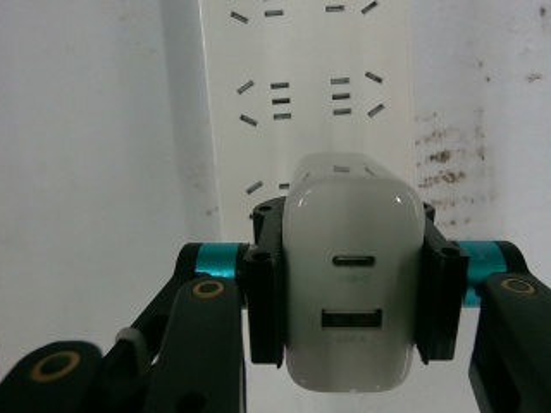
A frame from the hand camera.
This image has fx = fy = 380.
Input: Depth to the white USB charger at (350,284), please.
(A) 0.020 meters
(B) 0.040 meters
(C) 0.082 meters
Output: (C)
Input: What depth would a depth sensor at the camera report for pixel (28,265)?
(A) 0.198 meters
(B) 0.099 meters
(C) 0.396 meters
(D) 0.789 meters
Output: (A)
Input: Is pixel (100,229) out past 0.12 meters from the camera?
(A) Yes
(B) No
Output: (A)
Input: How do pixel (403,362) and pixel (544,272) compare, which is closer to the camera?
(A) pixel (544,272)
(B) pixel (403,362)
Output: (B)
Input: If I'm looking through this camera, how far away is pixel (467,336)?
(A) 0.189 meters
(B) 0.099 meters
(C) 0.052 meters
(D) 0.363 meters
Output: (A)
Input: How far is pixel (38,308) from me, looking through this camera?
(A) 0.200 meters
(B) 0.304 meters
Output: (A)
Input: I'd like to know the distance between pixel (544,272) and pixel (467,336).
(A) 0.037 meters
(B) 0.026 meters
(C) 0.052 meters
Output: (C)
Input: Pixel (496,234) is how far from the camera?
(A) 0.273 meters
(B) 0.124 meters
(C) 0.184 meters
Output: (C)
